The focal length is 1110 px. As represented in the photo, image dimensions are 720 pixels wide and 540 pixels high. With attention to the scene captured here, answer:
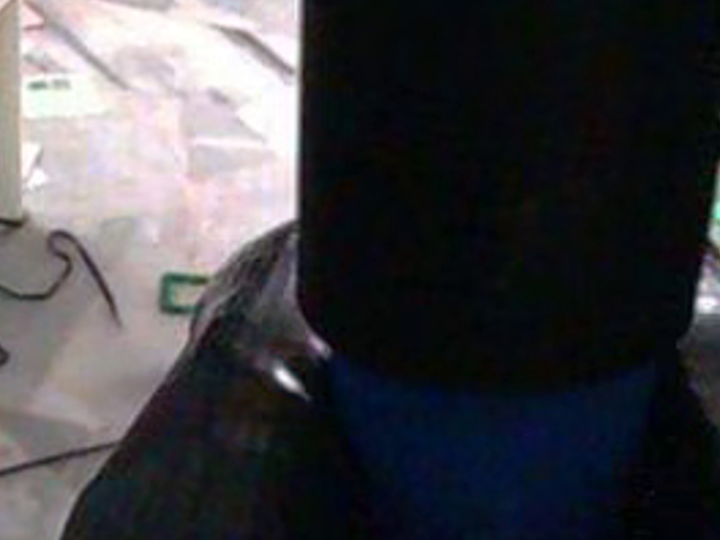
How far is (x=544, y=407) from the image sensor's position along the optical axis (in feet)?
0.211

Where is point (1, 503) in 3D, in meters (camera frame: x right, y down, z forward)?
(-0.336, 0.217, 1.047)

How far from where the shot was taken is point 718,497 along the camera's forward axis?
65 millimetres

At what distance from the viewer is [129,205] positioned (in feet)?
4.769

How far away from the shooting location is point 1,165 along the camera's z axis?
1315 mm

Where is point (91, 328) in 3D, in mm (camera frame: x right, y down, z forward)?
(-304, 65, 1254)

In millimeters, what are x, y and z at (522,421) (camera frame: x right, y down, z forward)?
(9, 9, 65)

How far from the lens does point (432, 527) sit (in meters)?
0.069

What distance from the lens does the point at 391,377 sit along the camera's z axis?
0.215 ft

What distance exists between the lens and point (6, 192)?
4.393ft

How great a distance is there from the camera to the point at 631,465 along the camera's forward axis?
2.77 inches

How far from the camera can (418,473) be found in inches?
2.67
